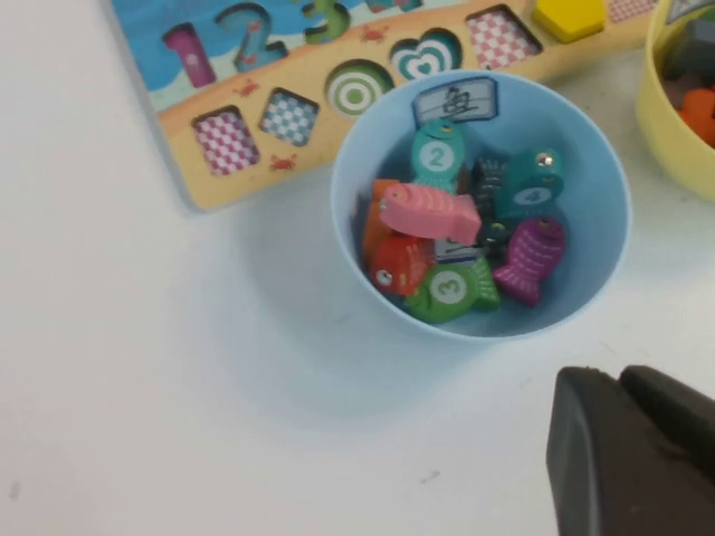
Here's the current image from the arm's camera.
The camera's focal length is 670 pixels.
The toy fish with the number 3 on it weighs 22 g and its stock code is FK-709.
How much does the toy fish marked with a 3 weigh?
The toy fish marked with a 3 weighs 22 g.
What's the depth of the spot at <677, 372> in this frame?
Measured from the camera, the spot at <677, 372> is 300 mm away.
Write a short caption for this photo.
Colourful toy fish sit in a round container next to a puzzle board on a white surface.
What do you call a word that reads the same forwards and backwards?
A palindrome
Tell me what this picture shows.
It shows a light blue round container of small toy fish, some with numbers on them, on a white surface with a puzzle board behind it, part of a second container at the right, and dark gripper fingers at the lower right.
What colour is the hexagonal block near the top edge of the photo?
The hexagonal block is yellow.
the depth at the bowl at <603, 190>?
From the viewpoint of this photo, the bowl at <603, 190> is 278 mm away.
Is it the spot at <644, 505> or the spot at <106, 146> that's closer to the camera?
Comparing the spot at <644, 505> with the spot at <106, 146>, the nearer to the camera is the spot at <644, 505>.
